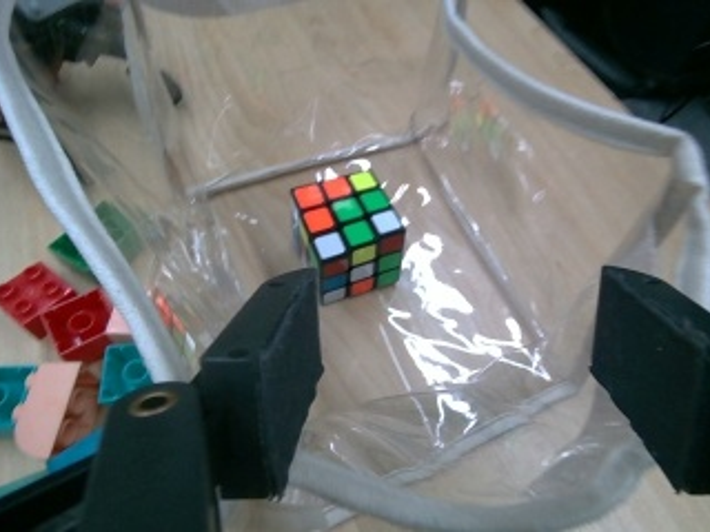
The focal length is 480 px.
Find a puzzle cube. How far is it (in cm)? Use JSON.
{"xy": [349, 227], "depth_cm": 28.3}
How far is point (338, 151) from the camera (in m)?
0.395
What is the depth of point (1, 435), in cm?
25.0
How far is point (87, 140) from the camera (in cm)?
36.3
